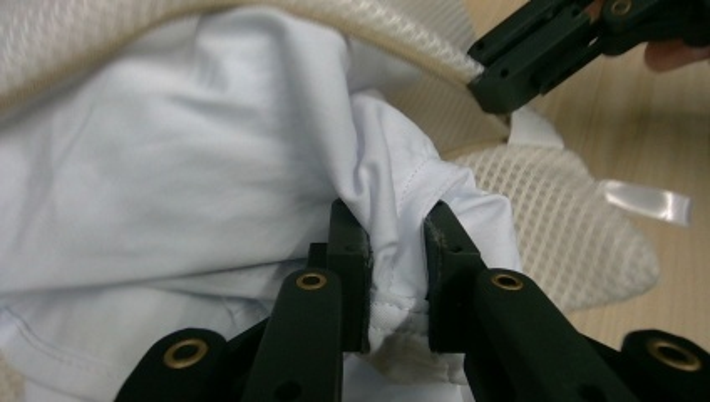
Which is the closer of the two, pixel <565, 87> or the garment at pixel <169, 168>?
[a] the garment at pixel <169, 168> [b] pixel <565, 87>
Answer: a
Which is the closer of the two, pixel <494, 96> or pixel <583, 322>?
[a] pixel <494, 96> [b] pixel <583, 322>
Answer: a
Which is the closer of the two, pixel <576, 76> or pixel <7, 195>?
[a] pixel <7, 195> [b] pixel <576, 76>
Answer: a
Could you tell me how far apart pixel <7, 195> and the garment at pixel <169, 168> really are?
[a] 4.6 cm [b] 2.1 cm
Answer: a
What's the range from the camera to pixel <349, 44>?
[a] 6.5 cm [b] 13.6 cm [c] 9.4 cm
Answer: c
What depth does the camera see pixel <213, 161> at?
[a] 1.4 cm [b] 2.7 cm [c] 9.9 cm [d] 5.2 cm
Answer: c
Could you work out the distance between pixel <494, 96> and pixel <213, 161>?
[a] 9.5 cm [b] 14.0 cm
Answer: a
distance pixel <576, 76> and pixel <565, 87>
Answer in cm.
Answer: 1.8 cm
